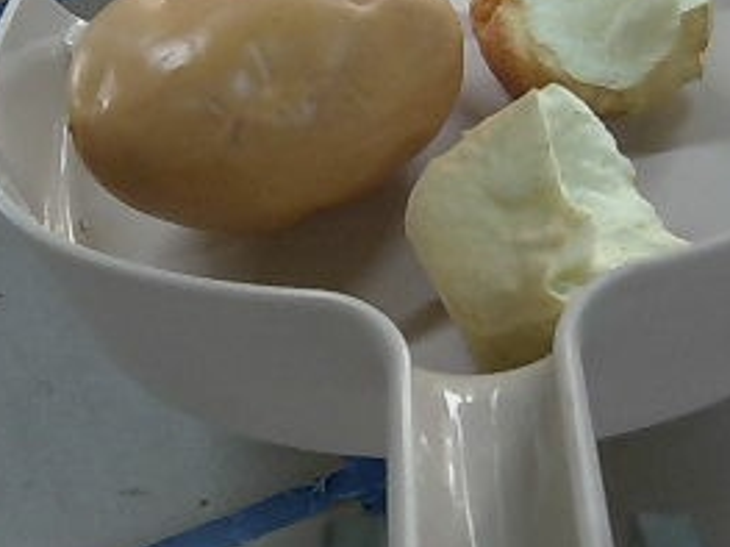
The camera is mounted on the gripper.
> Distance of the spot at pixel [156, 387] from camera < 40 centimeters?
yes
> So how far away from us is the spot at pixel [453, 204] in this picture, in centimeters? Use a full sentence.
The z-distance from the camera to the spot at pixel [453, 204] is 25.5 centimeters.
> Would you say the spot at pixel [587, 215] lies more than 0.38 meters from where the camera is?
no
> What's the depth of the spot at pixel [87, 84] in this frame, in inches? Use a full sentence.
From the viewpoint of this photo, the spot at pixel [87, 84] is 10.6 inches away.
